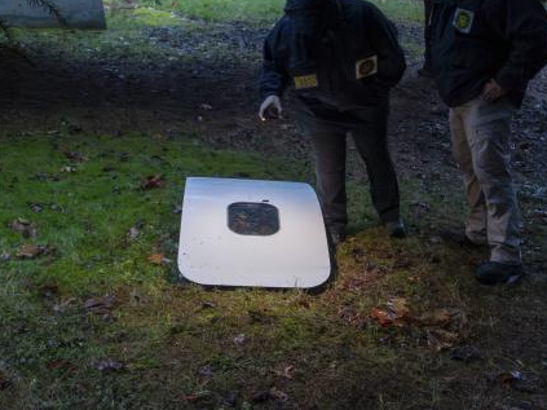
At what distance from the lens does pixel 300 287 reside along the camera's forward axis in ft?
16.8

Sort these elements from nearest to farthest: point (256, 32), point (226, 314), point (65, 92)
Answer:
point (226, 314), point (65, 92), point (256, 32)

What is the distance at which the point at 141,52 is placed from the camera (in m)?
11.8

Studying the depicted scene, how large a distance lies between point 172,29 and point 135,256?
897cm

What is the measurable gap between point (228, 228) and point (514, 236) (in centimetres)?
171

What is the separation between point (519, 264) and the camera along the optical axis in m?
5.27

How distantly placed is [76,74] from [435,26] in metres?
6.02

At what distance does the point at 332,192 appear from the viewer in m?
5.81

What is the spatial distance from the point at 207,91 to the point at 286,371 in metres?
6.13

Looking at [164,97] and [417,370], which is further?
[164,97]

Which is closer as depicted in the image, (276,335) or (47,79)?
(276,335)

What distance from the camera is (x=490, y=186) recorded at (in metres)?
5.01

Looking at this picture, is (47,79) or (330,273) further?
(47,79)

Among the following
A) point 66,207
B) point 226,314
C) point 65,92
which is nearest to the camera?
point 226,314

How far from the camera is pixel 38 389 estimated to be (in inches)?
157

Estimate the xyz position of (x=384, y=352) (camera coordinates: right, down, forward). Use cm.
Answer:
(56, 74, 444)

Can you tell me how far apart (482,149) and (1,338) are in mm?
2723

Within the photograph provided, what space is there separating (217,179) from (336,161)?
0.79 metres

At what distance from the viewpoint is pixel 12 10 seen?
41.9 feet

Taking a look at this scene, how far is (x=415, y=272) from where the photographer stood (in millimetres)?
5371

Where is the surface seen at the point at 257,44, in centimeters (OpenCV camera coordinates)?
(-22, -232, 1270)

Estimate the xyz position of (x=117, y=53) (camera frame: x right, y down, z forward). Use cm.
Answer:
(-206, -200, 1163)

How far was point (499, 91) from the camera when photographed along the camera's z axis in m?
4.70
